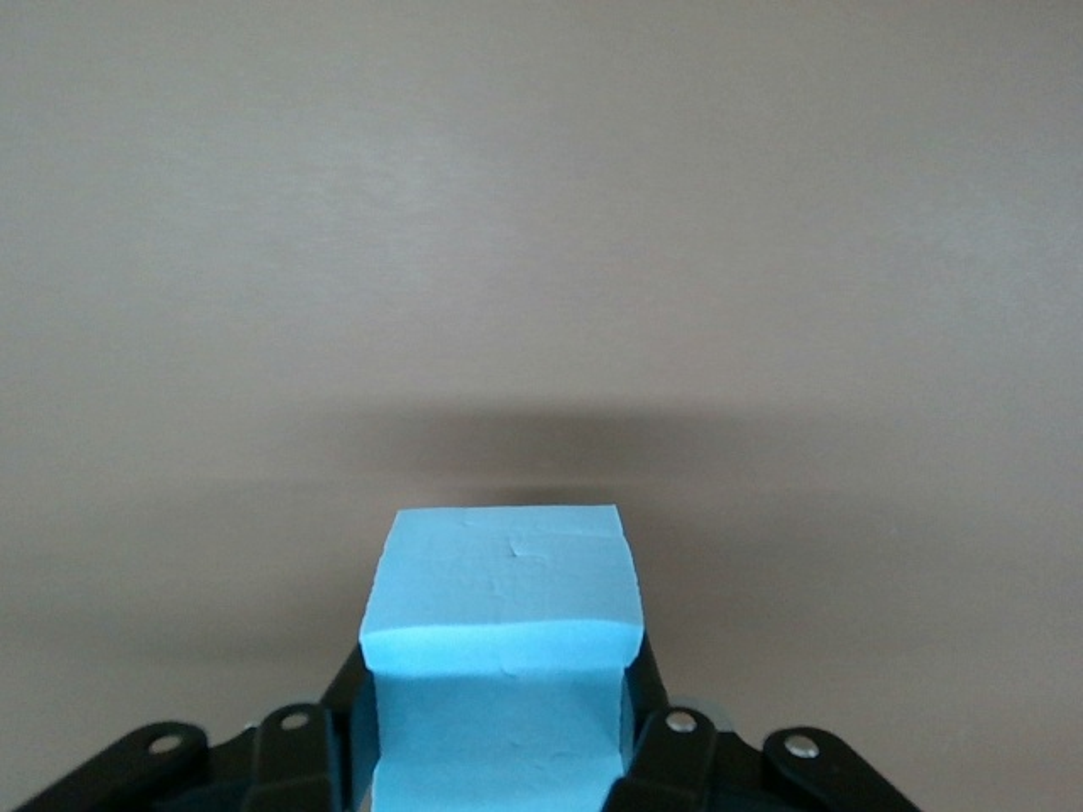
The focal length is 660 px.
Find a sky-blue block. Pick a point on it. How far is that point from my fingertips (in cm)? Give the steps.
Where the fingertips would meet: at (505, 661), depth ≈ 16.4 cm
Sky-blue block: at (501, 626), depth ≈ 13.7 cm
Ahead = object depth − fingertip depth = 13.7 − 16.4 = -2.7 cm
Right of the fingertips ≈ 0.1 cm
Down from the fingertips ≈ -1.8 cm
Straight-line distance = √(ahead² + right² + down²) = √((-2.7)² + 0.1² + (-1.8)²) = 3.2 cm
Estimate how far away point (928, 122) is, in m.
0.278
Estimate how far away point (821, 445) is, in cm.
29.7
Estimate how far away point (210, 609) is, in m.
0.279
